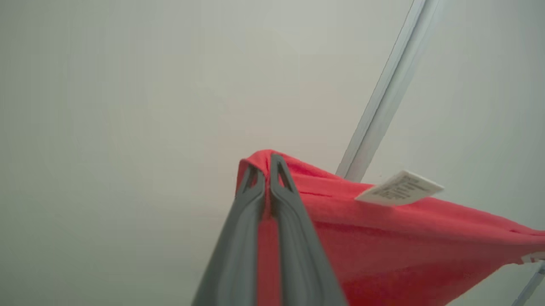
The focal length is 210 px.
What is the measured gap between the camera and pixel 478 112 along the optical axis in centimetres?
51.2

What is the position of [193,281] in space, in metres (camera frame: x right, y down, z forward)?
(-0.161, 0.283, 0.425)

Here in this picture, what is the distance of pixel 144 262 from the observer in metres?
0.394

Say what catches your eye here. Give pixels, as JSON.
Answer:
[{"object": "white printed label", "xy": [400, 192]}]

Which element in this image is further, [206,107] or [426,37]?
[426,37]

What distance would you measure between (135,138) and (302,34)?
1.124 ft

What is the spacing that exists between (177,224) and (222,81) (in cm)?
27.9

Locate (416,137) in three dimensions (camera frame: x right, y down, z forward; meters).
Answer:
(0.340, -0.022, 0.482)

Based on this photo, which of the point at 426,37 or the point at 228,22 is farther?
the point at 426,37

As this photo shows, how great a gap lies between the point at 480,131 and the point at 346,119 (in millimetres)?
410

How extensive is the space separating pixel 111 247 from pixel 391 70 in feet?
2.159

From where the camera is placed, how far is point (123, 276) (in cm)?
39.0

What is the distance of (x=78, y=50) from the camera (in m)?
0.299

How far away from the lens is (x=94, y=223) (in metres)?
0.358

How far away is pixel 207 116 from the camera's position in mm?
364

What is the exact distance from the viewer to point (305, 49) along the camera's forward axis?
38.2 cm

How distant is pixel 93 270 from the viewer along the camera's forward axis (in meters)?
0.374
